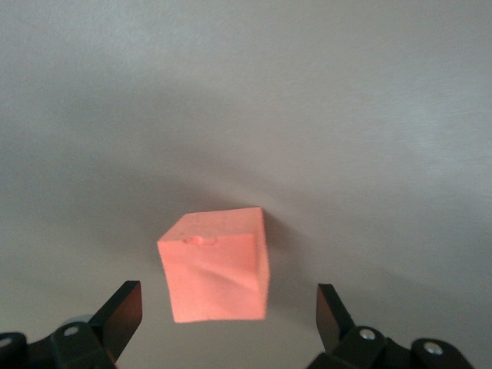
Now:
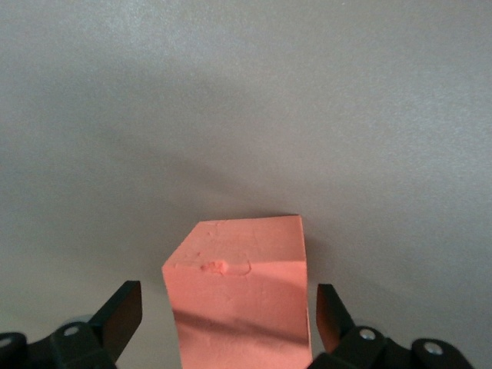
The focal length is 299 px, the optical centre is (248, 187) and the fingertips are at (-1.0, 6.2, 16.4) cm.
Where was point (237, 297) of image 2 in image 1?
[209, 261]
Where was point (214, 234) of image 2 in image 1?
[195, 221]
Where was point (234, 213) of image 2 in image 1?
[211, 206]
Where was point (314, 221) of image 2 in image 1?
[272, 211]
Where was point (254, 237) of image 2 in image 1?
[224, 222]
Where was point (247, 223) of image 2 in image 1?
[219, 213]
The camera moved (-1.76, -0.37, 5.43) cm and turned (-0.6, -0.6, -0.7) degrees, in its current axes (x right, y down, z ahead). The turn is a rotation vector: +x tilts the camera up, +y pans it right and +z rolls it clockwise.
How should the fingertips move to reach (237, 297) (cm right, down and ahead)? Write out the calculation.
Match in image 1: (209, 261)
Lens distortion: small
With the camera's turn undone = (209, 261) rotated by (0.6, 0.6, 0.7) degrees = (211, 257)
Shift in y = 257 − 297 = -40 px
Pixels from centre = 257 − 187 = 70 px
Depth = (focal length × move down − pixels from centre × move ahead) / shift = (299 × (-0.37) − 70 × 5.43) / (-40) = (-110.63 − 380.1) / (-40) = -490.73 / (-40) = 12.3 cm
Right of the camera = (x − centre x) × depth / focal length = (237 − 248) × 12.3 / 299 = -0.5 cm
Down from the camera = (y − centre y) × depth / focal length = (297 − 187) × 12.3 / 299 = 4.5 cm
Offset = (right, down, depth) − fingertips = (-0.5, 4.5, 12.3) − (-1.0, 6.2, 16.4) = (0.5, -1.7, -4.1) cm
Between the fingers? no
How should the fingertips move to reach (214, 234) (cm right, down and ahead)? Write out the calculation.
Match in image 1: (195, 221)
Lens distortion: small
With the camera's turn undone = (195, 221) rotated by (0.6, 0.6, 0.7) degrees = (198, 217)
Shift in y = 217 − 234 = -17 px
Pixels from centre = 217 − 187 = 30 px
Depth = (focal length × move down − pixels from centre × move ahead) / shift = (299 × (-0.37) − 30 × 5.43) / (-17) = (-110.63 − 162.9) / (-17) = -273.53 / (-17) = 16.1 cm
Right of the camera = (x − centre x) × depth / focal length = (214 − 248) × 16.1 / 299 = -1.8 cm
Down from the camera = (y − centre y) × depth / focal length = (234 − 187) × 16.1 / 299 = 2.5 cm
Offset = (right, down, depth) − fingertips = (-1.8, 2.5, 16.1) − (-1.0, 6.2, 16.4) = (-0.8, -3.7, -0.3) cm
Between the fingers? no
